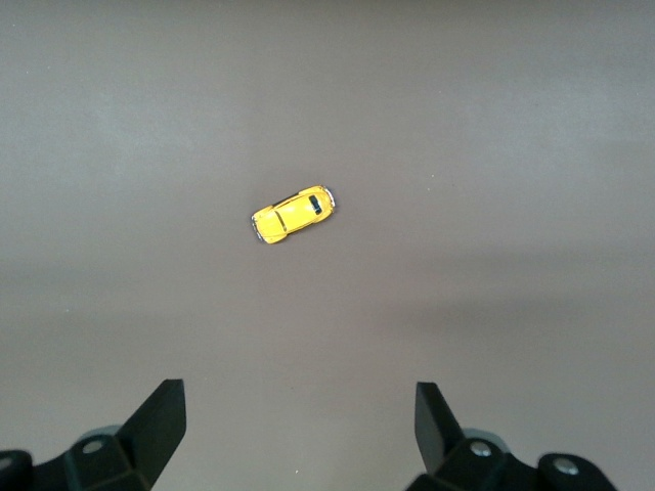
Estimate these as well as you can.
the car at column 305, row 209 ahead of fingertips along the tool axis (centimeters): 36.0
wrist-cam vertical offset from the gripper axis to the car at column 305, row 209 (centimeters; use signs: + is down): -6.8
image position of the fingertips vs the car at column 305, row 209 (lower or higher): lower
